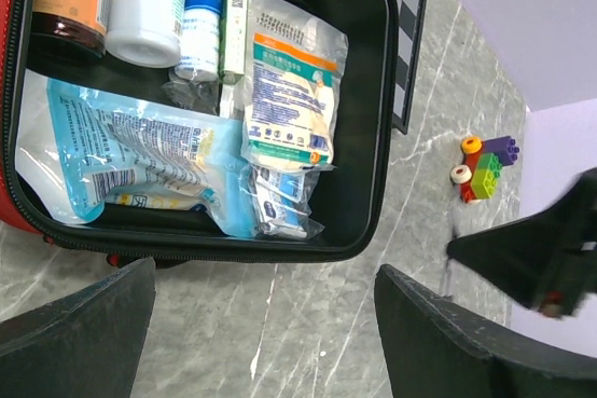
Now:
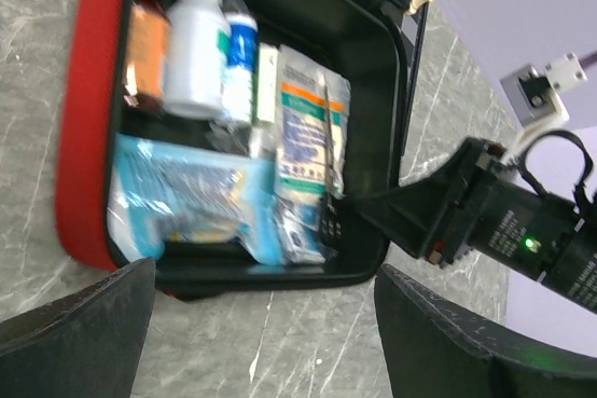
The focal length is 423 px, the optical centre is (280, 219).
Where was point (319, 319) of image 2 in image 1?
[322, 310]
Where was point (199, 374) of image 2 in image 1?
[198, 375]
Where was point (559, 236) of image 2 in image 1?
moved
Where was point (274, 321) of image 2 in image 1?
[274, 315]
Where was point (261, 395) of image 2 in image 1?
[263, 392]
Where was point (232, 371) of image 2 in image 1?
[232, 369]
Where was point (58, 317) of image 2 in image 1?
on the gripper
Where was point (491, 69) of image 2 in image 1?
[497, 39]
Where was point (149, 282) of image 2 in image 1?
on the gripper
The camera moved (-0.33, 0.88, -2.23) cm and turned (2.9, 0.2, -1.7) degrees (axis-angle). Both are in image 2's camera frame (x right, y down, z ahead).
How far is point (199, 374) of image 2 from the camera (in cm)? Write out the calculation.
Match in image 1: (198, 375)
Lens distortion: small
Corrected for the turn = (198, 375) rotated by (-2.9, -0.2, 1.7) degrees = (190, 397)
Disparity in y = 397 - 374 = 23 px
Pixels from centre = 397 - 219 = 178 px
Depth = (focal length * move down - pixels from centre * move ahead) / disparity = (423 * 0.88 - 178 * (-2.23)) / 23 = (372.24 - (-396.94)) / 23 = 769.18 / 23 = 33.4 cm
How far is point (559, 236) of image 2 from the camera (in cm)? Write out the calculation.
Match in image 1: it moved, so can't triangulate
Depth by eye ≈ 27.5 cm
